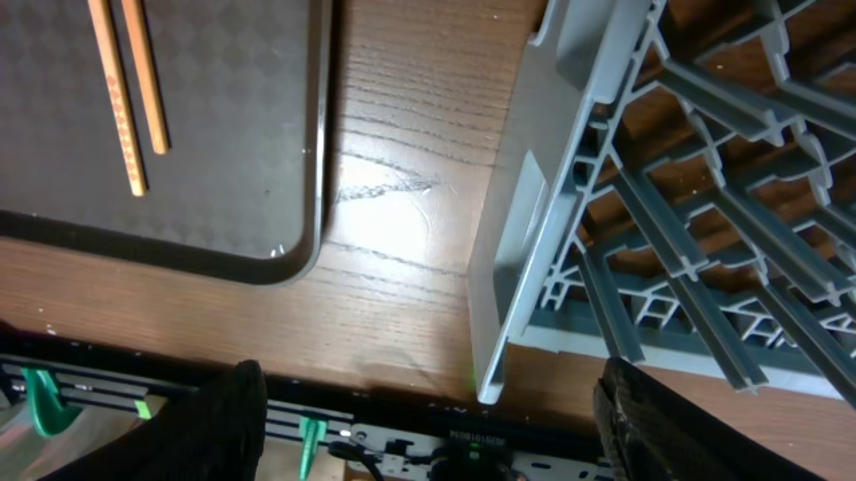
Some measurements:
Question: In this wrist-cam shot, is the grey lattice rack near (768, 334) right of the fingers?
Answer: yes

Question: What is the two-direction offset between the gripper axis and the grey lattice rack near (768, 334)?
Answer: right: 8 in / down: 4 in

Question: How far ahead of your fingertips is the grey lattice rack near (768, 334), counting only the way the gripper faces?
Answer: 6 in

